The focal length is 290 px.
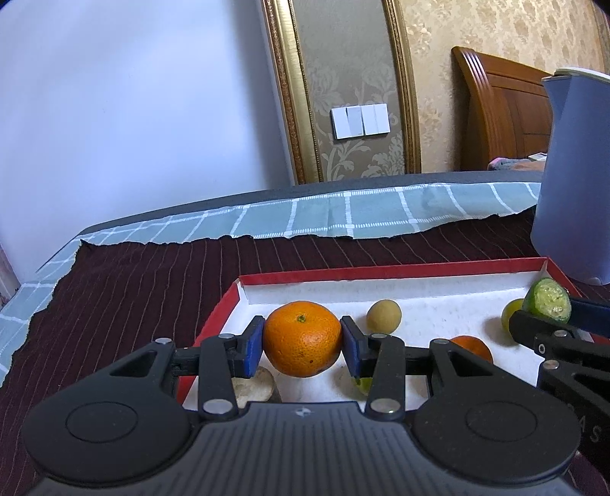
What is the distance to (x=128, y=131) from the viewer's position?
2.293ft

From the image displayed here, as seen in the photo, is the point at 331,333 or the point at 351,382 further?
the point at 351,382

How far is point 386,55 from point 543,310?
825mm

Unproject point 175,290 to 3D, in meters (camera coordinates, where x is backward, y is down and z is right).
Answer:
(-0.322, 0.045, -0.154)

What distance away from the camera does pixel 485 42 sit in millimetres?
702

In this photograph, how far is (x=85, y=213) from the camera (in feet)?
2.534

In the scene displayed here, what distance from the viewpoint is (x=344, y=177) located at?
81.4 centimetres

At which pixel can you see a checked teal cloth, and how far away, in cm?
(343,217), 42.4 cm

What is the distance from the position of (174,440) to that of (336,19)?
0.882m

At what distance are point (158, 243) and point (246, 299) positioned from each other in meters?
0.272

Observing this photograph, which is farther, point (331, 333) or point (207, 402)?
point (331, 333)

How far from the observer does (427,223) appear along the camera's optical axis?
1.212ft

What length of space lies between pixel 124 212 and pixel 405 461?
39.15 inches

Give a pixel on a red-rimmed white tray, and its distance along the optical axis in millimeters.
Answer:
[381, 271], 244 millimeters

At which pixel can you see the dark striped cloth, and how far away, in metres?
(133, 290), 0.336 metres

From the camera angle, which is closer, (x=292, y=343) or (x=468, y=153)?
(x=292, y=343)

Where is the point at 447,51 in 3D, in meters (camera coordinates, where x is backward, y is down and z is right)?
(-0.711, -0.701, 0.506)

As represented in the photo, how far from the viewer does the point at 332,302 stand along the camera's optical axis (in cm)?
26.0

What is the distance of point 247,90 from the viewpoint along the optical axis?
0.720m

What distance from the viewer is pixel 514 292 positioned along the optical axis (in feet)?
0.724
